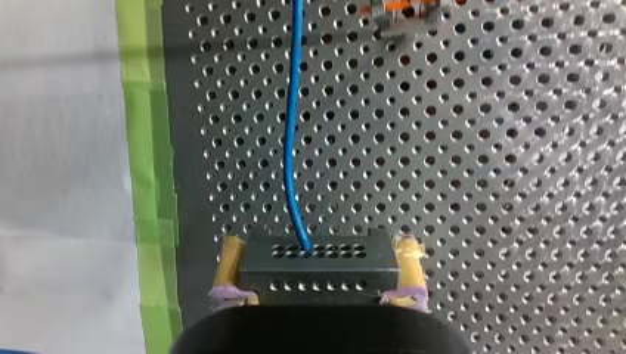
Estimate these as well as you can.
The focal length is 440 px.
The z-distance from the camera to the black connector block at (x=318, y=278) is 10cm.
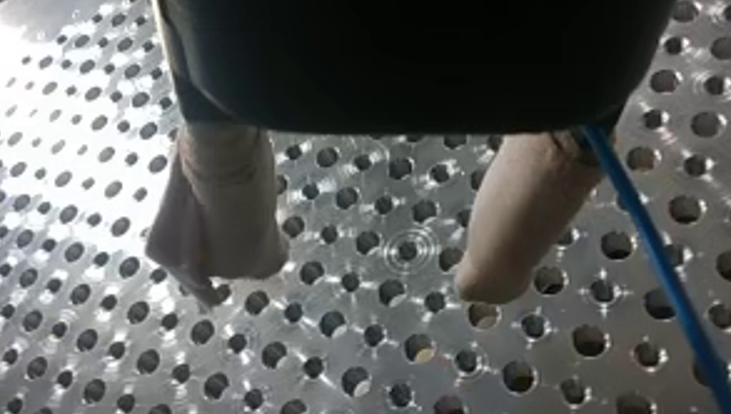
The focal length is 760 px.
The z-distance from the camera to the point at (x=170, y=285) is 25cm.
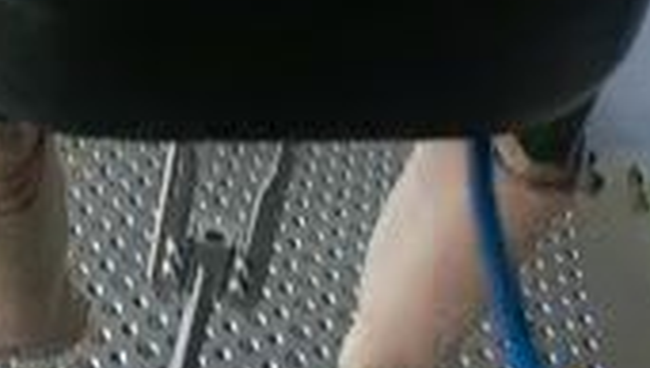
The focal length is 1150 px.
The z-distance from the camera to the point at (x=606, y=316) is 57cm.
